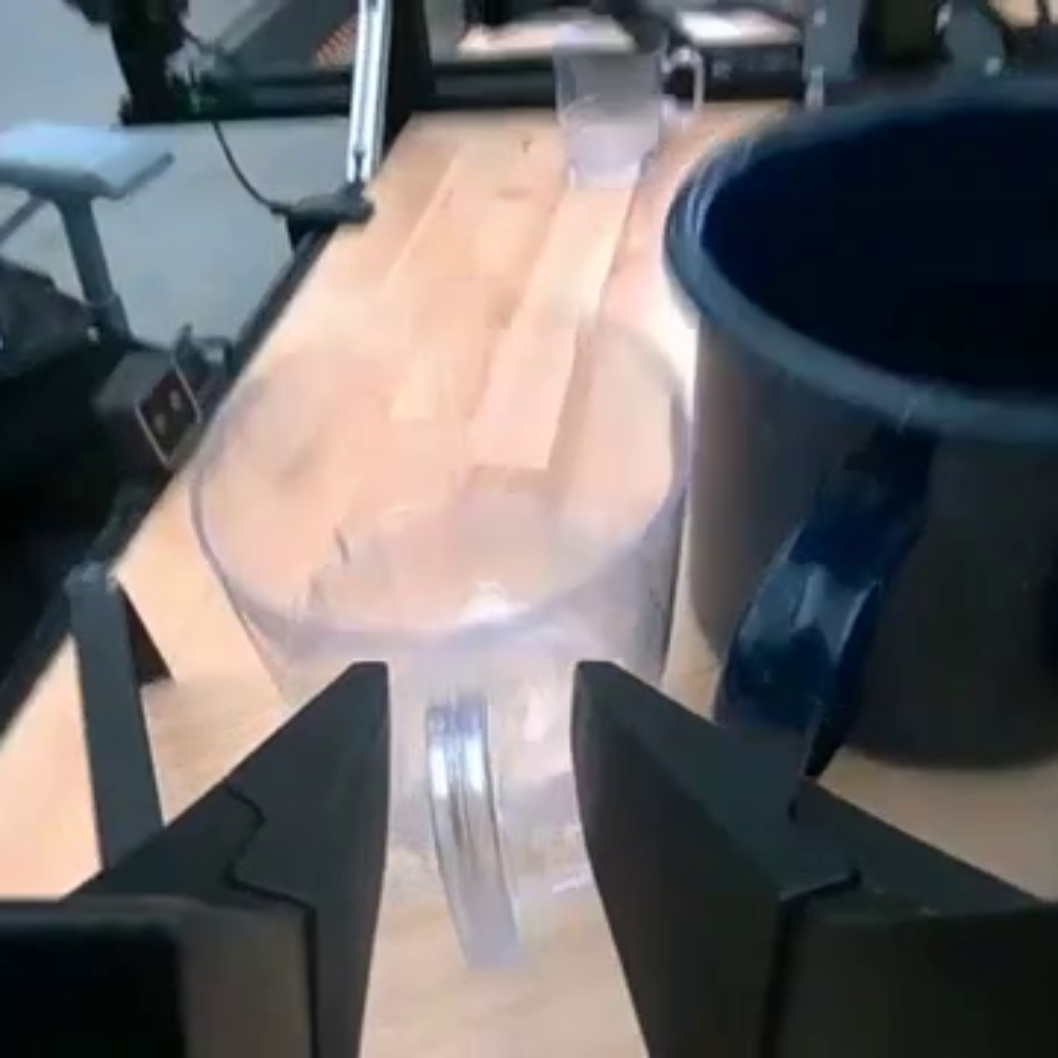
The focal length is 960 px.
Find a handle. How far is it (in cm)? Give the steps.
Location: (806, 627)
Edges: (777, 727), (878, 432)
Apparent span = √((878 - 777)² + (727 - 432)²) = 312 px
Physical span ≈ 4.1 cm
Depth = focal length × physical span / apparent span = 960 × 4.1 / 312 = 12.6 cm
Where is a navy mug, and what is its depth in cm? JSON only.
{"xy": [1015, 274], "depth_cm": 18.3}
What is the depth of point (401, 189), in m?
0.696
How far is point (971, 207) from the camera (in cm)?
17.9
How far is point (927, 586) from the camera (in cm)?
13.7
